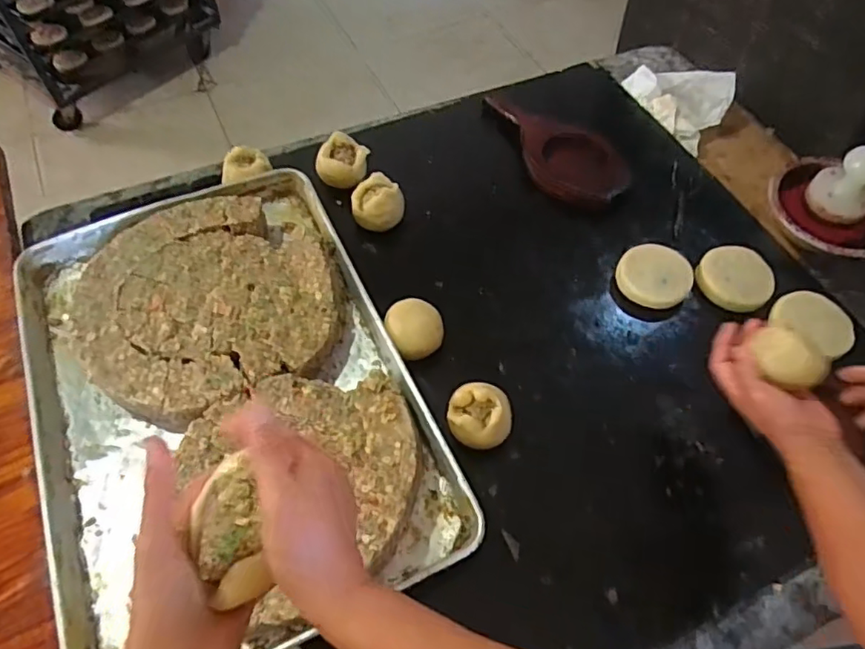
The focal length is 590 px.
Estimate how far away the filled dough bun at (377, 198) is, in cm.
86.3
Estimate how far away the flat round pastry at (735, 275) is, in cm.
79.2
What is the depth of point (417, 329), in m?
0.728
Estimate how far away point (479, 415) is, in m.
0.661
